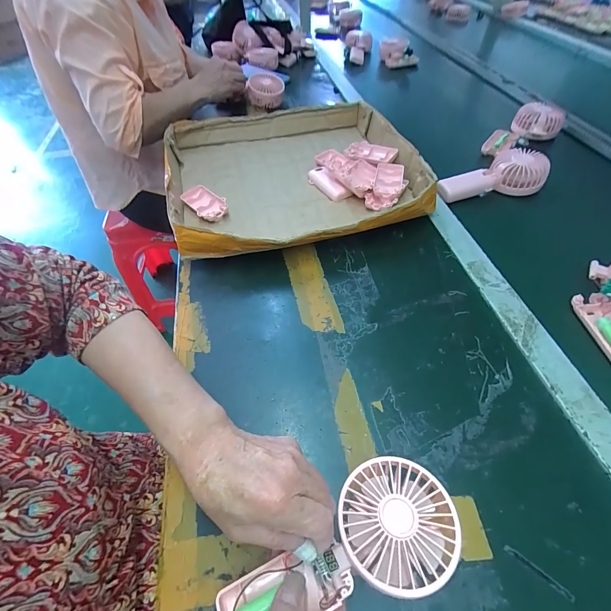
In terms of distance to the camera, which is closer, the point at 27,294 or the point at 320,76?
the point at 27,294

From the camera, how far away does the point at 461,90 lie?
49.48 inches

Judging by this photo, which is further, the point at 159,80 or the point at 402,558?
the point at 159,80

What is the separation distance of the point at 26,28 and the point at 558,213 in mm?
1018

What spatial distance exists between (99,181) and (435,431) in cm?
94.0

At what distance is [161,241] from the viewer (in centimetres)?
104.2

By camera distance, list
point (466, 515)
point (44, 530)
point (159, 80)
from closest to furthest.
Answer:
point (44, 530)
point (466, 515)
point (159, 80)

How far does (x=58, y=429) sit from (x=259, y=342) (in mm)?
206

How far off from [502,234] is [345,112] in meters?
0.413

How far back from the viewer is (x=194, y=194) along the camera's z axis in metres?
0.563

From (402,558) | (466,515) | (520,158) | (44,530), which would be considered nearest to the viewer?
(44,530)

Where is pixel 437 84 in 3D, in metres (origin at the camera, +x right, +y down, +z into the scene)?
(0.476, -0.796, 1.155)

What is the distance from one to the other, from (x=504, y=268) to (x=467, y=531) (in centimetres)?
50.0

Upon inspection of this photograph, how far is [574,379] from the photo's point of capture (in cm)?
34.0

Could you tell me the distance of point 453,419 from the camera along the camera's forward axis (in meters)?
0.326

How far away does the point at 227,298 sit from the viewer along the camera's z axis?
43.6cm

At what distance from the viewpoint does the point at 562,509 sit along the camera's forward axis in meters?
0.276

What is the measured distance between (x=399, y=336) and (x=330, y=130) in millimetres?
550

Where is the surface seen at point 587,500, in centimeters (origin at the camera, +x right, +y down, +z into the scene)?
(24.5, 17.0, 27.8)

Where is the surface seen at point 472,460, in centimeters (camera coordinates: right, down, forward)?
(15.8, 14.7, 30.2)

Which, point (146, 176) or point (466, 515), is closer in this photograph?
point (466, 515)

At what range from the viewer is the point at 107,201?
87.6 centimetres

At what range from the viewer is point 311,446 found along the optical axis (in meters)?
0.317
